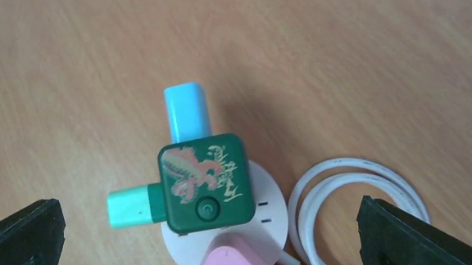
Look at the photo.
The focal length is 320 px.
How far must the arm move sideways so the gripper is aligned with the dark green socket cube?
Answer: 0.3 centimeters left
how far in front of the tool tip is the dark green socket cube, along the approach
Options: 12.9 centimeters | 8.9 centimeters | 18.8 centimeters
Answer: 8.9 centimeters
